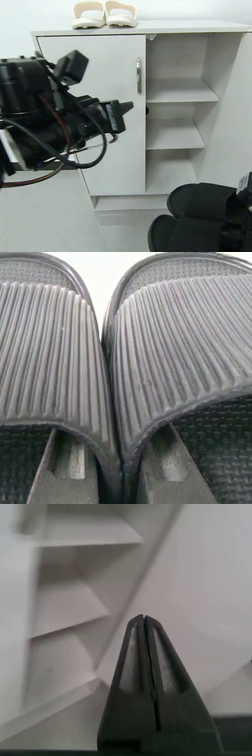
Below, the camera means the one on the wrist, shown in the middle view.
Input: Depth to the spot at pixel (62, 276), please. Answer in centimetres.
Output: 13.1 centimetres
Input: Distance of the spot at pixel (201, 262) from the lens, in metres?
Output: 0.148 metres
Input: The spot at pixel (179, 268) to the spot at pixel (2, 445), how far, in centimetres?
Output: 10.4 centimetres
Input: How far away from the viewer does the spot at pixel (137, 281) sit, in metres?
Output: 0.136 metres
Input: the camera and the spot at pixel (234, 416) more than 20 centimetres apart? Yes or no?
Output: no
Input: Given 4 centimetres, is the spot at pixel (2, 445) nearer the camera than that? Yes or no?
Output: no
